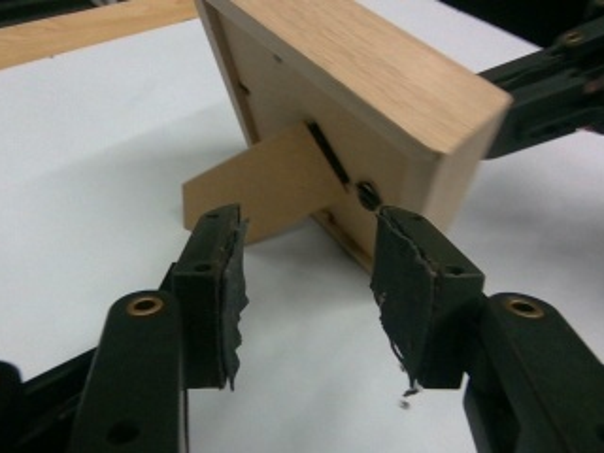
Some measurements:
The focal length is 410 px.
**Question:** how far away is the spot at x=367, y=31 from the camera in this shot
Round it. Write numbers in words.
**Answer:** eleven centimetres

**Question:** how far away is the spot at x=453, y=112 from the camera in this shot
Round it. Write numbers in words.
**Answer:** nine centimetres

**Question:** how far away is the spot at x=572, y=257 from the camera in this shot
Round it. Write numbers in words.
**Answer:** twenty-five centimetres

**Question:** how far away is the spot at x=529, y=82 from the camera in this shot
Round it. Write numbers in words.
**Answer:** seventeen centimetres

**Question:** how far away is the spot at x=552, y=174 from the camera in this shot
Round it. Write numbers in words.
**Answer:** thirty centimetres

